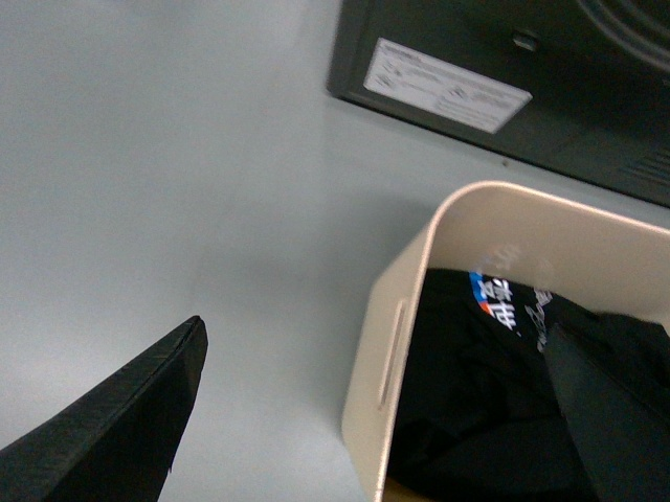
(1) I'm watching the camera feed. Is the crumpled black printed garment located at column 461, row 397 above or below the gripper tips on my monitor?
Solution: below
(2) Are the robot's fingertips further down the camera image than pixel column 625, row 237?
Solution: yes
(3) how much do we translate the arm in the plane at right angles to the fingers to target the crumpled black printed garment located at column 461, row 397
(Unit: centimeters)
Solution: 12 centimetres right; 26 centimetres down
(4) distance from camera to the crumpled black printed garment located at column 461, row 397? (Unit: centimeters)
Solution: about 41 centimetres
